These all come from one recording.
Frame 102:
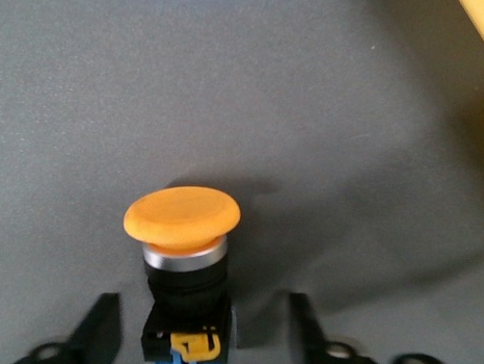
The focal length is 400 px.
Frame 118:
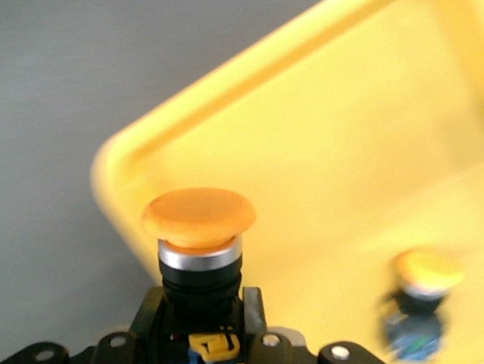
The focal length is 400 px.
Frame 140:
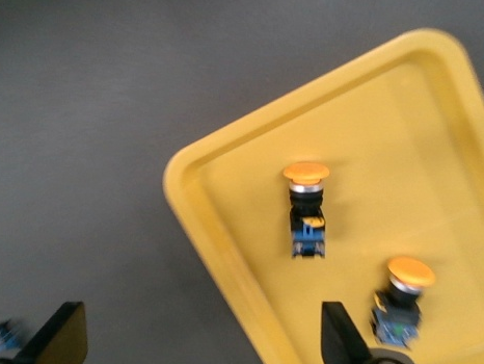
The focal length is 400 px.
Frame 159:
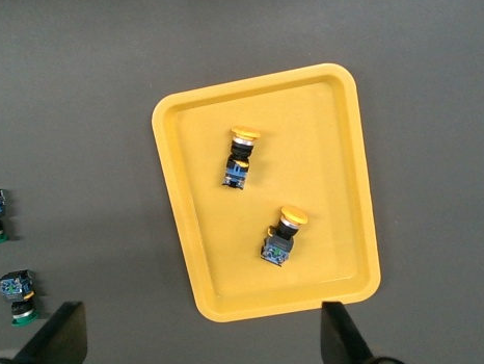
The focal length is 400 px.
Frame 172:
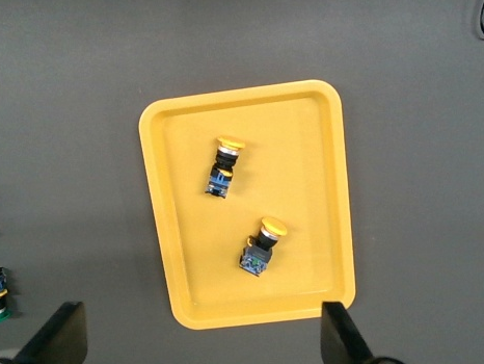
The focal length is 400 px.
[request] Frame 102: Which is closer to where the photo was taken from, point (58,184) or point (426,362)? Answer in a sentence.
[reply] Point (426,362) is nearer.
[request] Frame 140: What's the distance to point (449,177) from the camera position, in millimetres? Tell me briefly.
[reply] Depth: 361 mm.
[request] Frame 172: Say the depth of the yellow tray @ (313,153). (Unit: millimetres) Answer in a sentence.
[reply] The depth is 558 mm.
